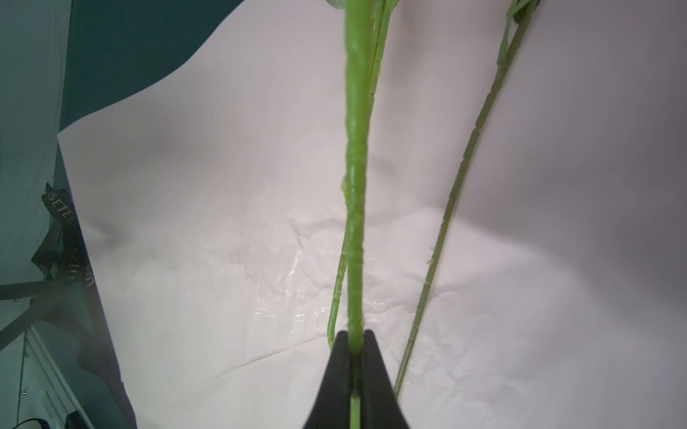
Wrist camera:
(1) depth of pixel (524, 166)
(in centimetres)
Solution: approximately 13.2 centimetres
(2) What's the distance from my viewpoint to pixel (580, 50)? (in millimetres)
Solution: approximately 122 millimetres
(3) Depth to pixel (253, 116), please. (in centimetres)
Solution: approximately 21.2 centimetres
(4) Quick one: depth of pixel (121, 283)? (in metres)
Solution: approximately 0.269 metres
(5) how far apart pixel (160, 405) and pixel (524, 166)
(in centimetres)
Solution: approximately 41.8 centimetres
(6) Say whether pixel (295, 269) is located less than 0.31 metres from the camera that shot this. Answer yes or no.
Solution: yes
